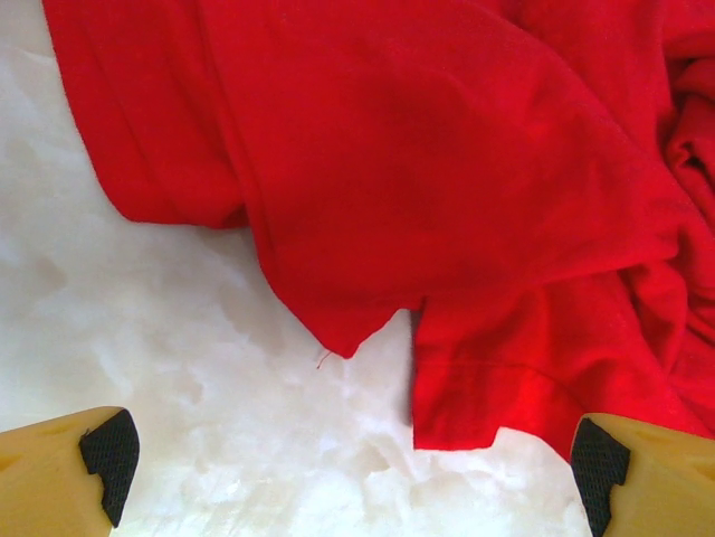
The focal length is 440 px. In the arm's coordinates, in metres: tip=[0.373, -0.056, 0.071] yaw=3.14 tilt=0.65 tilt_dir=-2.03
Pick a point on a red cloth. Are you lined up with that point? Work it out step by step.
Red cloth: pixel (493, 167)
Where the gripper would land if lowered vertically: (298, 393)
Error right in the picture ≈ 0.056 m
Error up in the picture ≈ 0.074 m
Picture right, in the arm's axes = (cos(yaw), sin(yaw)) = (cos(3.14), sin(3.14)) = (-1.000, 0.002)
Picture up, in the arm's axes = (-sin(yaw), cos(yaw)) = (-0.002, -1.000)
Move = error right × picture right + error up × picture up = 0.056 × (-1.000, 0.002) + 0.074 × (-0.002, -1.000) = (-0.056, -0.074) m
New position = tip + move = (0.373, -0.056) + (-0.056, -0.074) = (0.317, -0.130) m
Length of the move = √((-0.056)² + (-0.074)²) = 0.093 m
Lined up (within 0.02 m)? 0.093 ≥ 0.02, so no
